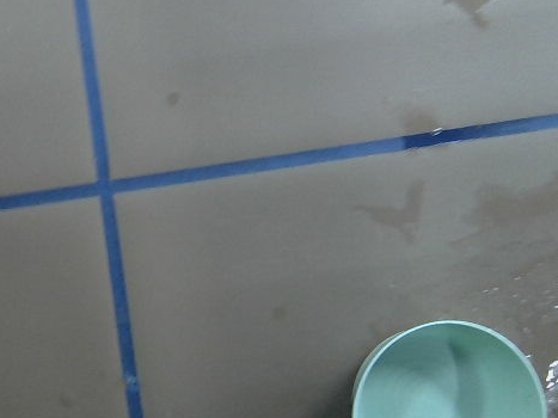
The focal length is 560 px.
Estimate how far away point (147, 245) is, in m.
0.393
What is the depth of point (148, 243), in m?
0.394
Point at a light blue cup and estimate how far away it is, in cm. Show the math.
Position in the image: (449, 416)
Edges: (353, 410), (545, 410)
Size in the image = 545 − 353 = 192 px
Real size ≈ 11.9 cm
Depth = focal length × real size ÷ size in the image = 560 × 11.9 ÷ 192 = 34.7 cm
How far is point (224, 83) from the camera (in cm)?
40.0
